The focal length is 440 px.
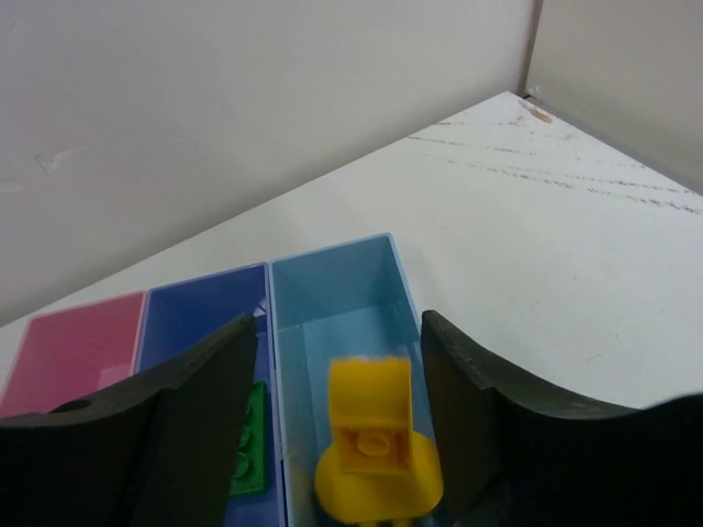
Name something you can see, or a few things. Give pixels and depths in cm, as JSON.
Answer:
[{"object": "light blue tray", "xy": [341, 275], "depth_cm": 27.1}, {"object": "blurred yellow brick", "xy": [371, 412], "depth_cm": 16.1}]

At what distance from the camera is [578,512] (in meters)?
0.052

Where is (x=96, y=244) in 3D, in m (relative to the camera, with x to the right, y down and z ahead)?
(-0.220, -0.019, 0.368)

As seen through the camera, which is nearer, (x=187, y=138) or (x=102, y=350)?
(x=102, y=350)

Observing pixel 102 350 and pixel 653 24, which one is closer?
pixel 102 350

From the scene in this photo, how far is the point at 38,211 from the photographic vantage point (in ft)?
1.082

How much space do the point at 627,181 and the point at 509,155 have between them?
0.322 feet

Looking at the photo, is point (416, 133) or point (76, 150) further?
point (416, 133)

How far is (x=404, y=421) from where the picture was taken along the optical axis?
159mm

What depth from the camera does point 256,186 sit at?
40.7 cm

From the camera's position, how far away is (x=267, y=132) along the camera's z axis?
14.88 inches

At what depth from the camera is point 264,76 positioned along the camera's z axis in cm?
34.6

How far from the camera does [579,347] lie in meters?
0.266

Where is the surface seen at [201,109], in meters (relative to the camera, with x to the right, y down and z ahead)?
(-0.119, -0.123, 0.338)

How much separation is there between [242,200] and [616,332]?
32.2 centimetres

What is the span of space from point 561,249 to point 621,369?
96mm

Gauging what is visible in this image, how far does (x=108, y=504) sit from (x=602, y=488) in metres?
0.067

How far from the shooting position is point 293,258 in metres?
0.252
